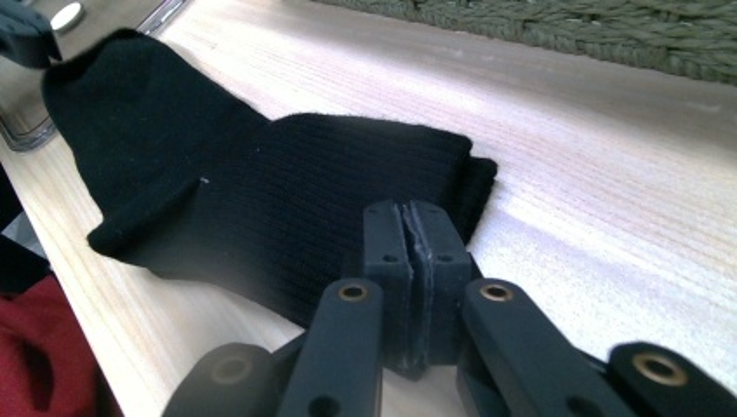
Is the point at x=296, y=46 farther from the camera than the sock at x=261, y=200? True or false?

True.

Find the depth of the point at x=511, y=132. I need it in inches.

It's about 5.2 in away.

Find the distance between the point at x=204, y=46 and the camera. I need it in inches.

Depth: 9.5 in.

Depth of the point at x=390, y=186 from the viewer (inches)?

Around 4.5 in.

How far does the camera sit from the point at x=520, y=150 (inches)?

The point at x=520, y=150 sits about 5.0 in away.

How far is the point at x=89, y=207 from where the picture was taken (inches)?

Approximately 8.2 in.

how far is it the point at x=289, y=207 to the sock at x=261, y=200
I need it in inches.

Roughly 0.6 in.

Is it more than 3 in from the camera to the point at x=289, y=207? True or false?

True.

